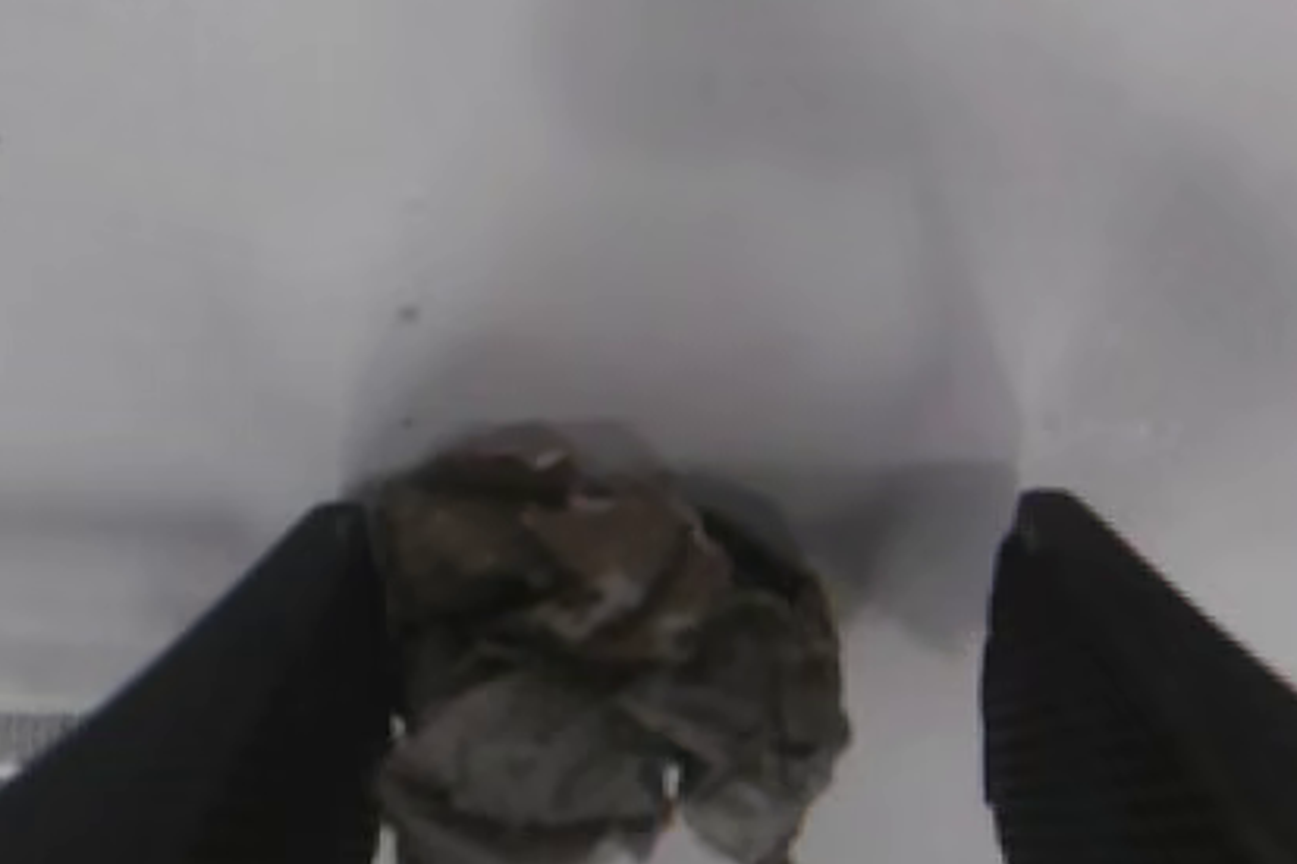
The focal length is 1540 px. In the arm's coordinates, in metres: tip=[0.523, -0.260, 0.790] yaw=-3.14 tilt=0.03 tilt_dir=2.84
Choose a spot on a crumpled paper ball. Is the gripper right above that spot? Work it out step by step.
Crumpled paper ball: pixel (595, 705)
Spot straight below the gripper: (678, 545)
Gap right in the image: about -0.007 m
Gap up in the image: about -0.001 m
Image right, in the arm's axes = (cos(yaw), sin(yaw)) = (cos(-3.14), sin(-3.14)) = (-1.000, -0.002)
Image up, in the arm's axes = (-sin(yaw), cos(yaw)) = (0.002, -1.000)
Move = gap right * image right + gap up * image up = -0.007 * (-1.000, -0.002) + (-0.001) * (0.002, -1.000) = (0.007, 0.001) m
New position = tip + move = (0.523, -0.260) + (0.007, 0.001) = (0.530, -0.259) m
Length of the move = sqrt(0.007^2 + 0.001^2) = 0.007 m
Lined up (within 0.02 m)? 0.007 < 0.02, so yes
